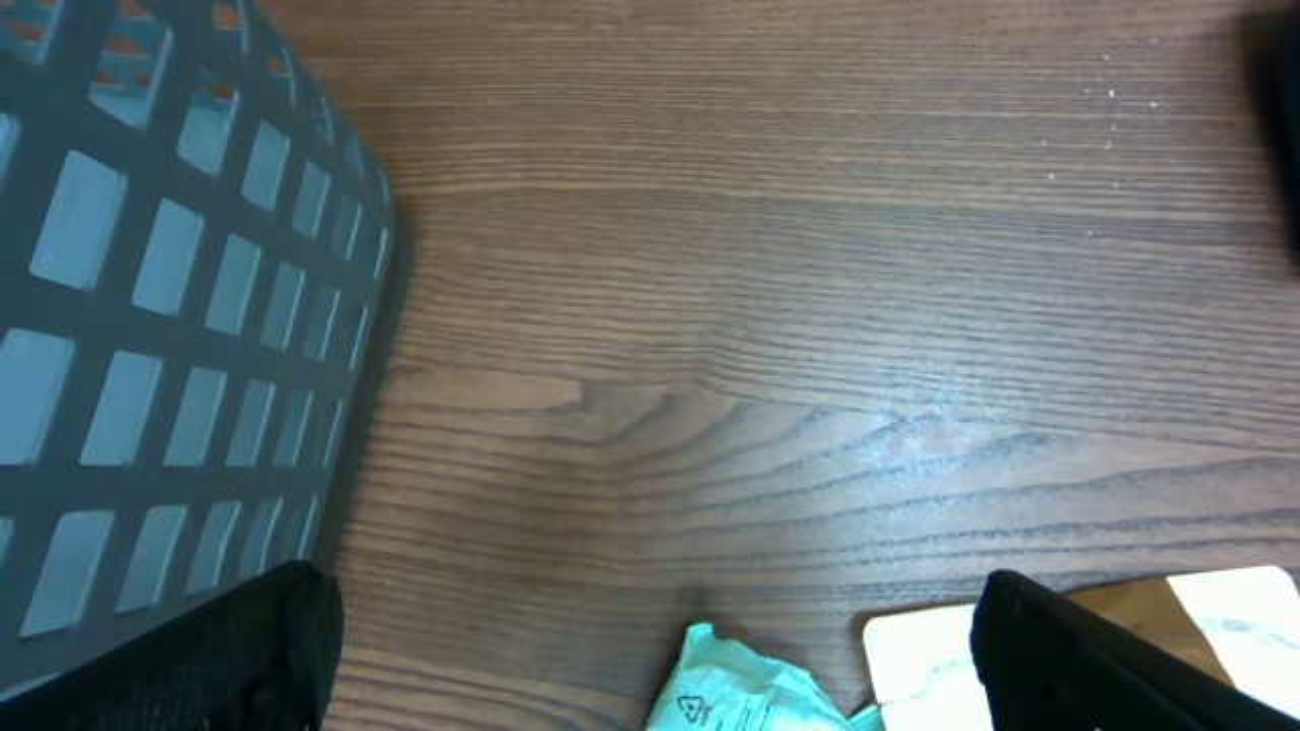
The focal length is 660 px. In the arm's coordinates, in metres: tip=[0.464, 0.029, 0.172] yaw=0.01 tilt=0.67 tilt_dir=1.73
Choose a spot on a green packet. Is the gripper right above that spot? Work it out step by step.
Green packet: at (734, 691)
Going straight down, the gripper lands at: (700, 538)
Gap right in the picture ≈ 0.012 m
Gap up in the picture ≈ -0.052 m
Picture right, in the arm's axes = (cos(yaw), sin(yaw)) = (cos(0.01), sin(0.01)) = (1.000, 0.010)
Picture up, in the arm's axes = (-sin(yaw), cos(yaw)) = (-0.010, 1.000)
Move = gap right × picture right + gap up × picture up = 0.012 × (1.000, 0.010) + (-0.052) × (-0.010, 1.000) = (0.013, -0.052) m
New position = tip + move = (0.464, 0.029) + (0.013, -0.052) = (0.477, -0.023) m
Length of the move = √(0.013² + (-0.052)²) = 0.054 m
Lined up (within 0.02 m)? 0.054 ≥ 0.02, so no
